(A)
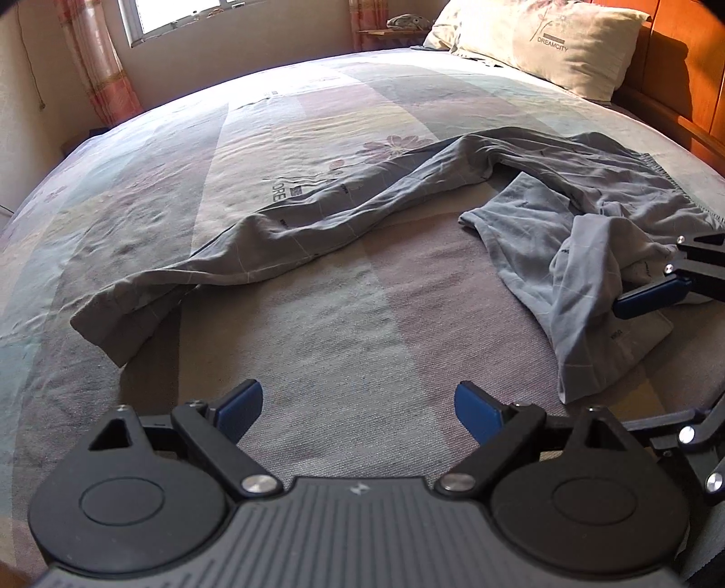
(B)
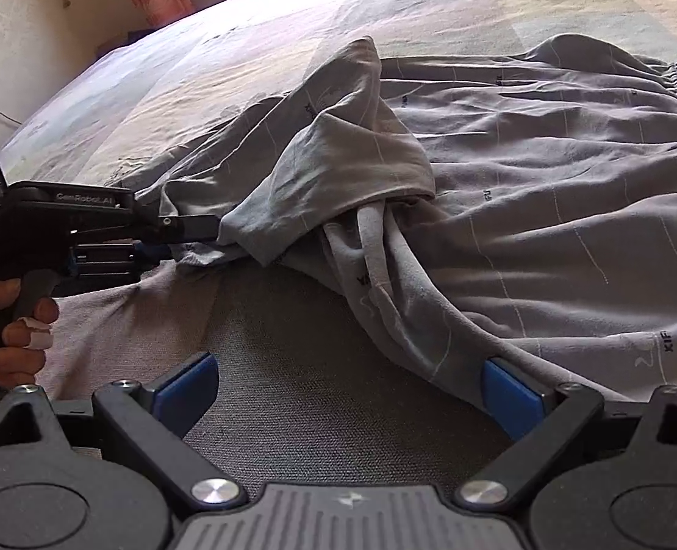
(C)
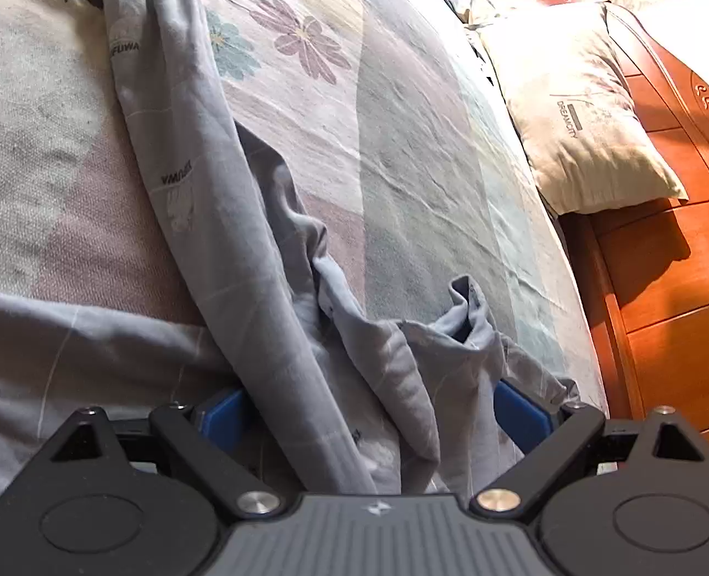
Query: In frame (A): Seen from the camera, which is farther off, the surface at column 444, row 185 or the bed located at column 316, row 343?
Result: the surface at column 444, row 185
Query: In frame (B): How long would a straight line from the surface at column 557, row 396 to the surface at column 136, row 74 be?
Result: around 42.5 inches
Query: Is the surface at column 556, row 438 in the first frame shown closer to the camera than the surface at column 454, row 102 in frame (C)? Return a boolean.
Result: true
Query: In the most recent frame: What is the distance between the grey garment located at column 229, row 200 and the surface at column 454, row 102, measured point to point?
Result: around 20.8 inches
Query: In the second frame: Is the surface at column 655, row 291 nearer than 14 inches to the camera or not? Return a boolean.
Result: true
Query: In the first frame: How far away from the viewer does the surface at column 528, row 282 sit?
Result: around 9.9 inches
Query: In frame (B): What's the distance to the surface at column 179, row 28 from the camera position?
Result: around 50.9 inches
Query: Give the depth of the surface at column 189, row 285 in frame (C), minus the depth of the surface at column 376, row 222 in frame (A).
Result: -6.4 inches
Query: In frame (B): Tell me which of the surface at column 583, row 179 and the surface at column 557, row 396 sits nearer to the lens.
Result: the surface at column 557, row 396
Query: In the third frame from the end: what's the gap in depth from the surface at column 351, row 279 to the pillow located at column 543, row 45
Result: around 14.1 inches
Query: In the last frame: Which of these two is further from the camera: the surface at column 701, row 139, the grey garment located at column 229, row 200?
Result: the surface at column 701, row 139
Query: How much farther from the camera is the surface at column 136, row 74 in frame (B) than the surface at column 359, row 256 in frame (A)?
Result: 24.0 inches
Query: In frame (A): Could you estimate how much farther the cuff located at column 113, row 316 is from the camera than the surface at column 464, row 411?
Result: around 2.7 inches
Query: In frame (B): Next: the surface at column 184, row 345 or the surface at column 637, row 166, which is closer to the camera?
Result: the surface at column 637, row 166
